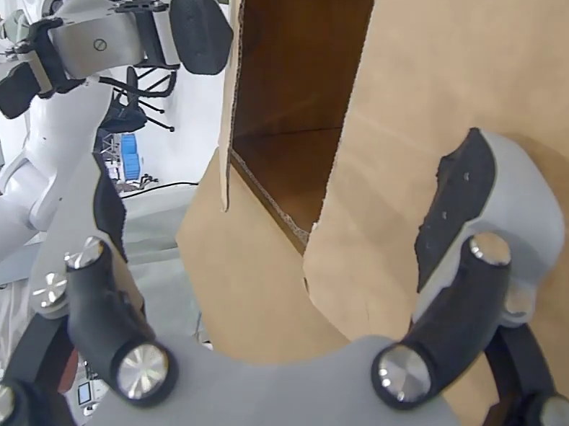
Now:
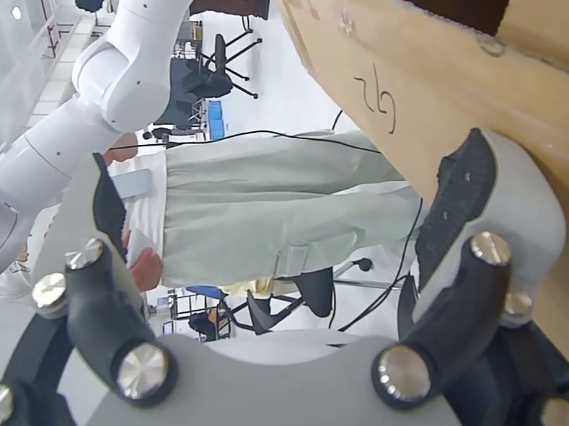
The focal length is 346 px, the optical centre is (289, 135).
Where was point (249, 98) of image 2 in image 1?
[166, 131]
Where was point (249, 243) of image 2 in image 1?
[168, 298]
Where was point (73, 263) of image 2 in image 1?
on the gripper
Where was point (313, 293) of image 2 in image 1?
hidden
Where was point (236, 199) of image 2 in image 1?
[152, 252]
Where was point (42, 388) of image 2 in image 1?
on the gripper
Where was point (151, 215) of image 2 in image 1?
hidden
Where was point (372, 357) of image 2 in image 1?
on the gripper
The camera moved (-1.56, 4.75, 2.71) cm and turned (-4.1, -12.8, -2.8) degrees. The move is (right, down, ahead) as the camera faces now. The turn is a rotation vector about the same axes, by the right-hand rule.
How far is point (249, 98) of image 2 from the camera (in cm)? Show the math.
Match in image 1: (166, 131)
Lens distortion: small
With the camera's turn undone = (166, 131) rotated by (4.1, 12.8, 2.8) degrees = (249, 103)
Parallax in y = 103 - 98 = 5 px, too small to triangulate
Depth ≈ 345.1 cm
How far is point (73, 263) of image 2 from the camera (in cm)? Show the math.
Match in image 1: it moves with the camera, so can't triangulate
Depth ≈ 7.5 cm
